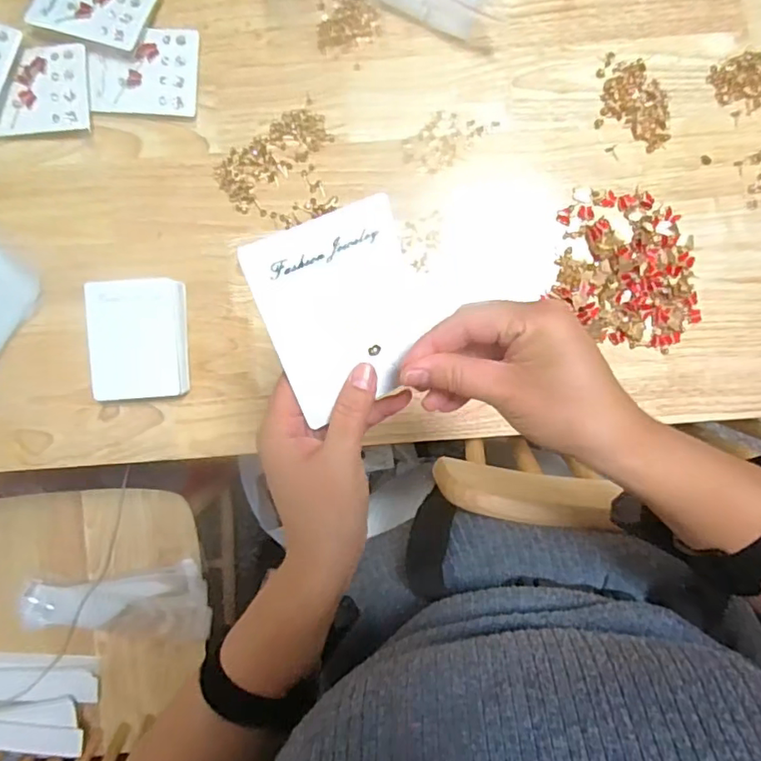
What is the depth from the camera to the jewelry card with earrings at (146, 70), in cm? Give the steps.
Edges: (87, 73), (198, 73)
Actual size across the line of sight ≈ 10.6 cm
Size in the image = 198 − 87 = 111 px
Focal length ≈ 560 px
Depth = focal length × actual size ÷ size in the image = 560 × 10.6 ÷ 111 = 53.5 cm
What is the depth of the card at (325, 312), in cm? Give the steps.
Edges: (310, 219), (383, 397)
Actual size across the line of sight ≈ 10.0 cm
Size in the image = √((383 − 310)² + (397 − 219)²) = 192 px
Depth = focal length × actual size ÷ size in the image = 560 × 10.0 ÷ 192 = 29.2 cm
